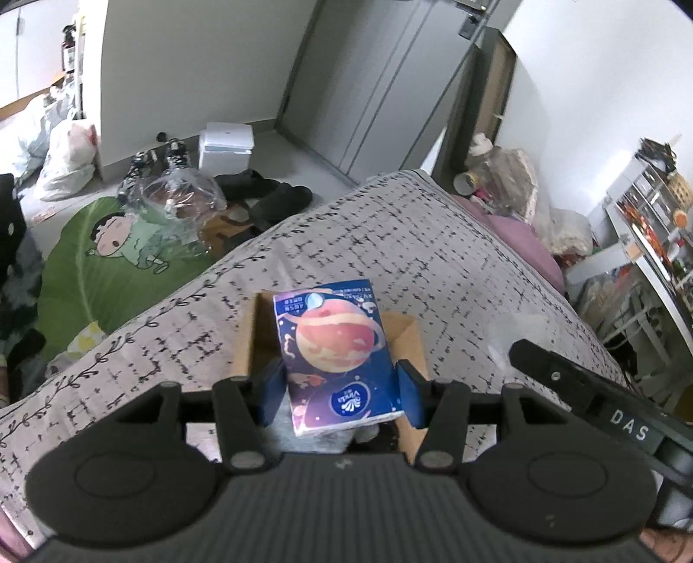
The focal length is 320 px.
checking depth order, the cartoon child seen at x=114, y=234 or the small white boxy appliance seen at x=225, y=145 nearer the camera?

The cartoon child

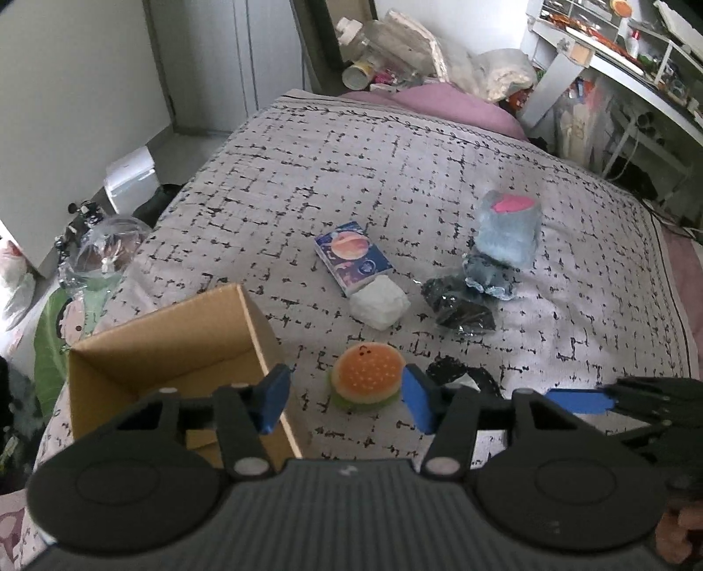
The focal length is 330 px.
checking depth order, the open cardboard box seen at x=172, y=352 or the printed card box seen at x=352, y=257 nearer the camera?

The open cardboard box

